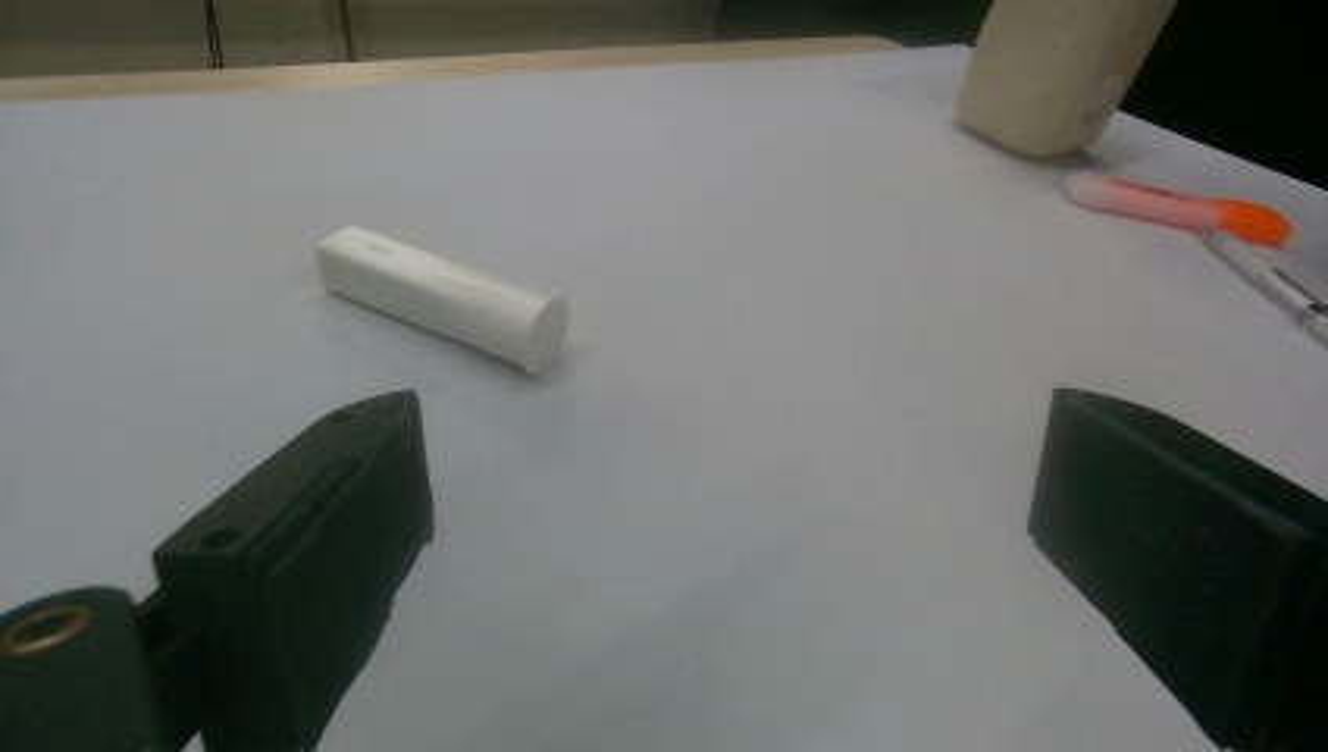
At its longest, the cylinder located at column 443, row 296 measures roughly 9.1 cm.
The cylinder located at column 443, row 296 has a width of 2.4 cm.
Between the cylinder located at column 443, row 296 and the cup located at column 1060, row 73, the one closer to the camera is the cylinder.
